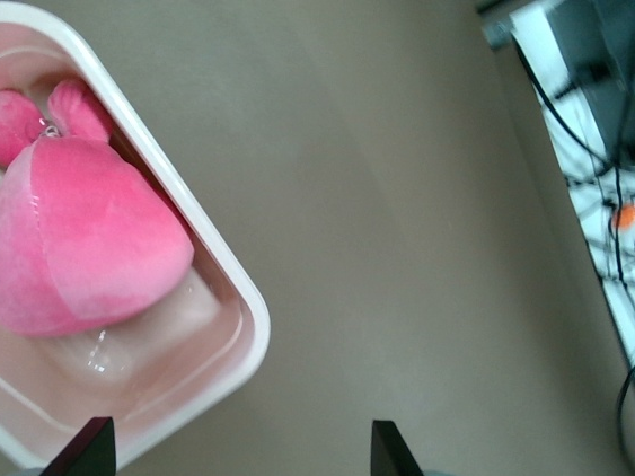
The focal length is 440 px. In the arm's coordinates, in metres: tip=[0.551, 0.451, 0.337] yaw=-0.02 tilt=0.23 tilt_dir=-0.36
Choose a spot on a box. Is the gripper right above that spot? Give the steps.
Box: at (150, 371)
Where the gripper would land: (198, 271)
Offset right in the picture ≈ -0.058 m
Offset up in the picture ≈ -0.107 m
Picture right, in the arm's axes = (cos(yaw), sin(yaw)) = (cos(-0.02), sin(-0.02)) = (1.000, -0.020)
Picture up, in the arm's axes = (-sin(yaw), cos(yaw)) = (0.020, 1.000)
Move = offset right · picture right + offset up · picture up = -0.058 · (1.000, -0.020) + (-0.107) · (0.020, 1.000) = (-0.060, -0.106) m
New position = tip + move = (0.551, 0.451) + (-0.060, -0.106) = (0.491, 0.345) m
Distance to move = √((-0.060)² + (-0.106)²) = 0.122 m
Lined up (within 0.02 m)? 0.122 ≥ 0.02, so no
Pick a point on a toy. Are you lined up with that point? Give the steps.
Toy: at (79, 247)
Where the gripper would land: (198, 271)
Offset right in the picture ≈ -0.092 m
Offset up in the picture ≈ 0.048 m
Picture right, in the arm's axes = (cos(yaw), sin(yaw)) = (cos(-0.02), sin(-0.02)) = (1.000, -0.020)
Picture up, in the arm's axes = (-sin(yaw), cos(yaw)) = (0.020, 1.000)
Move = offset right · picture right + offset up · picture up = -0.092 · (1.000, -0.020) + 0.048 · (0.020, 1.000) = (-0.091, 0.050) m
New position = tip + move = (0.551, 0.451) + (-0.091, 0.050) = (0.460, 0.501) m
Distance to move = √((-0.091)² + 0.050²) = 0.104 m
Lined up (within 0.02 m)? 0.104 ≥ 0.02, so no
